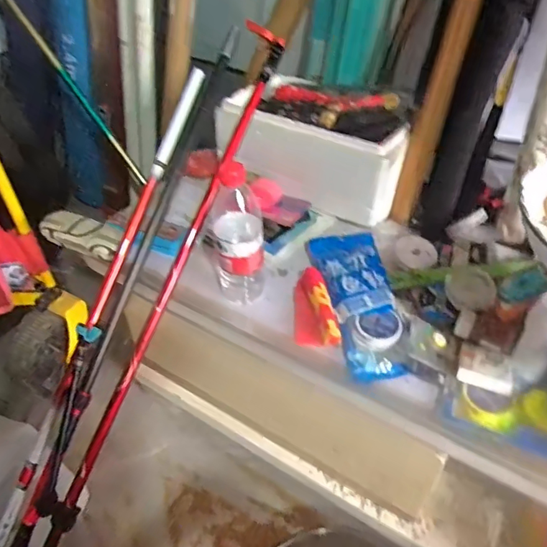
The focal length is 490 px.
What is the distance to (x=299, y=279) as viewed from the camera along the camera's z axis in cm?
71.3

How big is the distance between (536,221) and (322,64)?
28.25 inches

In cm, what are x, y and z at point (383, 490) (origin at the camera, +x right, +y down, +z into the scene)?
(18.1, 35.5, 80.3)

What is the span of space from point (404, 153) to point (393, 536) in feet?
1.996

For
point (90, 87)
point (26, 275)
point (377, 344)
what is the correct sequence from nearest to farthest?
point (377, 344) → point (26, 275) → point (90, 87)

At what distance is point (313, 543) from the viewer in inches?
31.68

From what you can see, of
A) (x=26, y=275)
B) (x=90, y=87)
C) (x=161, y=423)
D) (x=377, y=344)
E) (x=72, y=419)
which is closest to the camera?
(x=377, y=344)

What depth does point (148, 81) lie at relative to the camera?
114.9cm

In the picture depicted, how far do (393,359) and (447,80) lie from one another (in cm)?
41.7

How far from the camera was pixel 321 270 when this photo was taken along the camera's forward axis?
70.2cm

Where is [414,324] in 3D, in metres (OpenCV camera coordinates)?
(0.184, 0.067, 0.637)

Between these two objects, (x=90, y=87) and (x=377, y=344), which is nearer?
(x=377, y=344)

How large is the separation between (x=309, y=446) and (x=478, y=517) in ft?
0.960

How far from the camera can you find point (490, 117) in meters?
0.716

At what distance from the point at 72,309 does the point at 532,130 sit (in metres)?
0.858

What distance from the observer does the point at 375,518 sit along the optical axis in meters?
0.798

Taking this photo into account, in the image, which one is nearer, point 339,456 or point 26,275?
point 339,456

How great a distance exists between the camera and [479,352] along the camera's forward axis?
61.0 centimetres

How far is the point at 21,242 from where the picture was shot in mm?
892

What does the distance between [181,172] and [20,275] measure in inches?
16.09

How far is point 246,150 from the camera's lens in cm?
79.1

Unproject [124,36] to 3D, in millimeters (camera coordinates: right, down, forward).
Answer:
(-349, -555, 1138)
